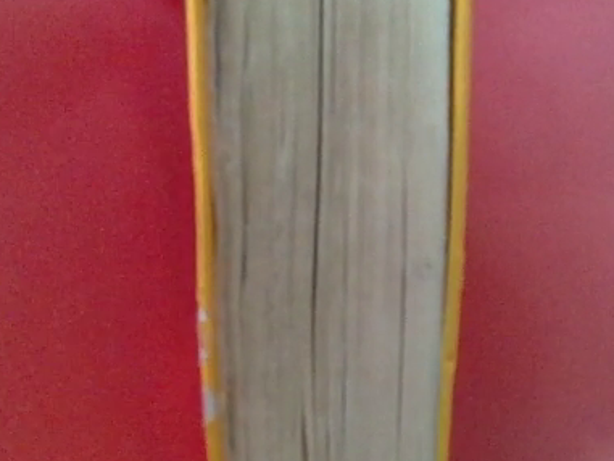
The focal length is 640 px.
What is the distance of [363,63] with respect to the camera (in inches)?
1.95

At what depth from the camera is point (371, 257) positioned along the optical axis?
0.05m

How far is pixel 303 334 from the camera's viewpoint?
0.05 m

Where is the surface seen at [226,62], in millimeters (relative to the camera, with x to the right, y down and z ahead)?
(-6, -13, 50)

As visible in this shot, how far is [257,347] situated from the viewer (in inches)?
2.04

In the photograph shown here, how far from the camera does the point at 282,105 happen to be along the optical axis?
5.0cm

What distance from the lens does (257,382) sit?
5.2 cm

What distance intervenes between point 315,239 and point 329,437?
17 millimetres

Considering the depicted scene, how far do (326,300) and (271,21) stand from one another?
0.02 meters

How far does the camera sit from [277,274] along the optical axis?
51 millimetres

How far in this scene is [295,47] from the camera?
4.9 cm

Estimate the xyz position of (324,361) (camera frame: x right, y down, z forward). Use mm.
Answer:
(1, 11, 52)

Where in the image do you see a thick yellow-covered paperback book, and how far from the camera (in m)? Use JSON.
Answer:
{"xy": [329, 195], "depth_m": 0.050}
